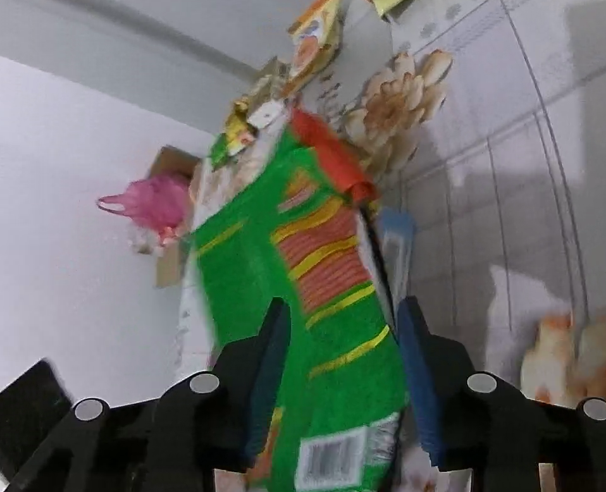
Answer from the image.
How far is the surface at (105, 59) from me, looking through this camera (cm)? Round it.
106
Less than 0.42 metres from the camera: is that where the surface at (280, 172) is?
yes
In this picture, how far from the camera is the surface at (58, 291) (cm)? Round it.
134
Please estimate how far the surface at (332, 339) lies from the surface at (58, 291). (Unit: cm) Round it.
155
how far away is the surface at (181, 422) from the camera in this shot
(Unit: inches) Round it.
3
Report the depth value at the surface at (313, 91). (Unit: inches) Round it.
14
